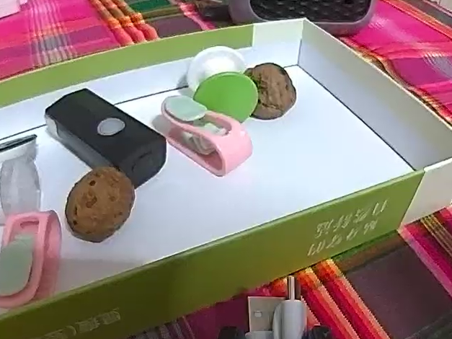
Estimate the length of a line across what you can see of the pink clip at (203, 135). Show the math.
Physical size ≈ 2.5 cm
Endpoints: (189, 156), (219, 113)
Size in pixels = sqrt((219 - 189)^2 + (156 - 113)^2) = 52 px
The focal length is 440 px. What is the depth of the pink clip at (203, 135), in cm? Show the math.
Depth = focal length * physical size / size in pixels = 440 * 2.5 / 52 = 21.2 cm
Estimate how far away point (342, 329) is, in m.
0.158
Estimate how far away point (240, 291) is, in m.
0.160
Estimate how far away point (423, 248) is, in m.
0.188
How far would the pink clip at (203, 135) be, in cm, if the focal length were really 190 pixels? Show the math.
Depth = focal length * physical size / size in pixels = 190 * 2.5 / 52 = 9.1 cm
